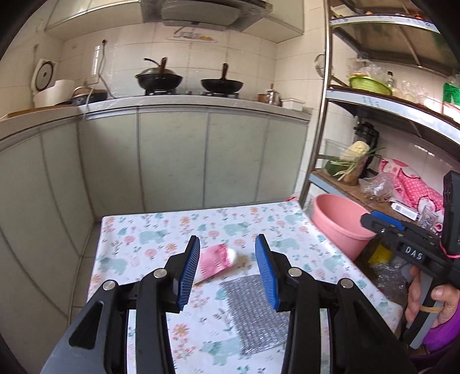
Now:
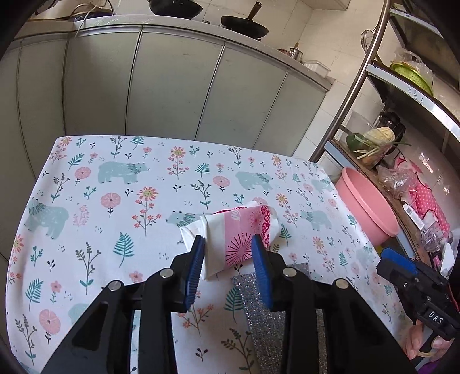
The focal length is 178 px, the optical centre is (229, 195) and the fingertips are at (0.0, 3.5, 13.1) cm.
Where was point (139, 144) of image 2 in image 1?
[161, 218]
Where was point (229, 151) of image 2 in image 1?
[218, 213]
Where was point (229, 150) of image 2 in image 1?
[218, 212]
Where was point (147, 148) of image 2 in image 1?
[166, 220]
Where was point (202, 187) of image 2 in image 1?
[202, 239]
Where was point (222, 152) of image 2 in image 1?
[213, 214]
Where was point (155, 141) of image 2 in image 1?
[170, 215]
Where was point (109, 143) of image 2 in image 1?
[142, 219]
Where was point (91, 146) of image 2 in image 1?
[130, 222]
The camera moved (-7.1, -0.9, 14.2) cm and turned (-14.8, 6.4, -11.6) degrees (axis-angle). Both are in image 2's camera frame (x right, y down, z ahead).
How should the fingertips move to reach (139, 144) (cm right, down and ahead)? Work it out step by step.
Match in image 1: (161, 218)
Lens distortion: too large to triangulate
Depth ≈ 22.1 cm
Right of the camera ≈ -12.7 cm
Down from the camera ≈ -7.3 cm
Offset = (right, down, depth) − fingertips = (-12.7, -7.3, 22.1) − (0.0, 3.5, 13.1) = (-12.7, -10.8, 9.0) cm
If I closed now, would that point be between the fingertips? no
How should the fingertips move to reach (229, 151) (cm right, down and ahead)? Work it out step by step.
Match in image 1: (218, 213)
Lens distortion: small
Corrected for the turn = (218, 213) rotated by (14.8, -6.4, 11.6) degrees = (199, 162)
Parallax in x = 199 − 229 = -30 px
Pixels from centre = 199 − 229 = -30 px
Depth = (focal length × move right − pixels from centre × move ahead) / parallax = (178 × (-7.1) − (-30) × 14.2) / (-30) = (-1263.8 − (-426)) / (-30) = -837.8 / (-30) = 27.9 cm
Right of the camera ≈ 0.0 cm
Down from the camera ≈ -7.1 cm
Offset = (right, down, depth) − fingertips = (0.0, -7.1, 27.9) − (0.0, 3.5, 13.1) = (0.0, -10.6, 14.8) cm
If I closed now, would that point be between the fingertips? no
